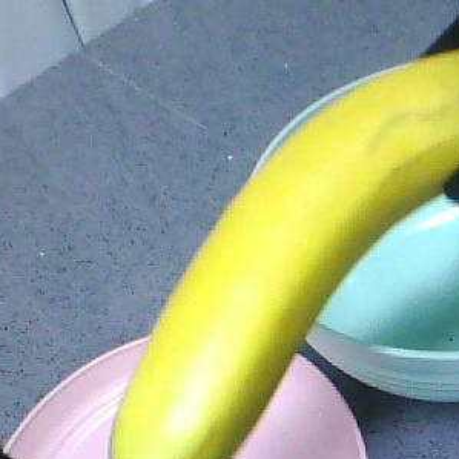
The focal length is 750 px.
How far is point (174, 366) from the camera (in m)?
0.189
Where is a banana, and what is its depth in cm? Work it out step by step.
Location: (376, 154)
Edge pixels: (239, 191), (341, 279)
Apparent size = √((341 - 239)² + (279 - 191)²) = 135 px
Real size ≈ 3.8 cm
Depth = focal length × real size / apparent size = 750 × 3.8 / 135 = 21.1 cm
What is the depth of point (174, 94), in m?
0.621
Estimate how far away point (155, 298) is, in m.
0.485
